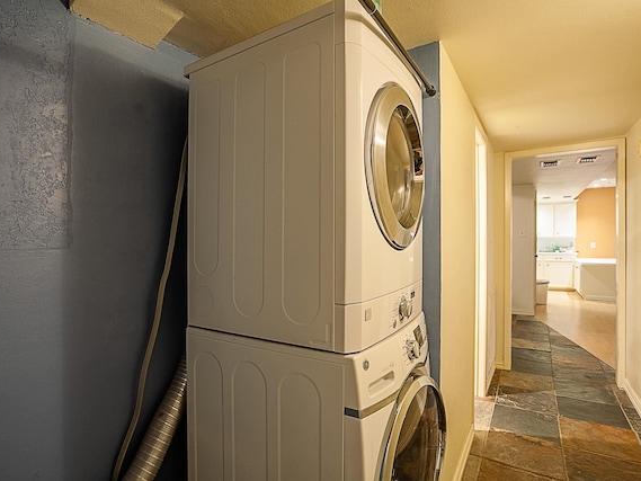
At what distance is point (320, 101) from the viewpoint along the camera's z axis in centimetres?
103

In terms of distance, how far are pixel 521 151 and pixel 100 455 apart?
13.3 feet

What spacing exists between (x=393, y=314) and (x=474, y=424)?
2076 mm

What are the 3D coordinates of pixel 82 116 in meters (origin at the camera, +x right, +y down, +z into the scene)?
(-0.80, -0.42, 1.25)

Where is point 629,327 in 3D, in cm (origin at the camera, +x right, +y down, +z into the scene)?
(250, 70, 317)

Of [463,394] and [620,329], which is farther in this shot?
[620,329]

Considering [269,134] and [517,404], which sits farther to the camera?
[517,404]

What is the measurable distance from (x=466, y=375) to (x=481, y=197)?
1.59 m

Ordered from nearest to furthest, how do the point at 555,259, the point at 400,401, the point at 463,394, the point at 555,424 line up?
the point at 400,401 < the point at 463,394 < the point at 555,424 < the point at 555,259

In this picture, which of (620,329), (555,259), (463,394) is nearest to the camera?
(463,394)

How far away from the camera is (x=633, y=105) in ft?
8.45

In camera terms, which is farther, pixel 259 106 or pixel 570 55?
pixel 570 55

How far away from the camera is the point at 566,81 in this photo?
214 centimetres

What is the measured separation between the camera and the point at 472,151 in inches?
94.6

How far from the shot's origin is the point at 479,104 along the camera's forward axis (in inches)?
98.6

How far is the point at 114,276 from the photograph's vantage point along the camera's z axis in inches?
53.2

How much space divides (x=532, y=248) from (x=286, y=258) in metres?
6.31

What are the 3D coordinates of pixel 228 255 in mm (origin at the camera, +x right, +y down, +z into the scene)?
(-304, 48, 1230)

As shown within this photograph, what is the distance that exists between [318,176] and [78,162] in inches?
32.9

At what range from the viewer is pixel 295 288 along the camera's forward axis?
108cm

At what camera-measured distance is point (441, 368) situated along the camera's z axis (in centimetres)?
163

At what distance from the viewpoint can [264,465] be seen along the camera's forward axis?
114 centimetres

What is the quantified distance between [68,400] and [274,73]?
1239mm
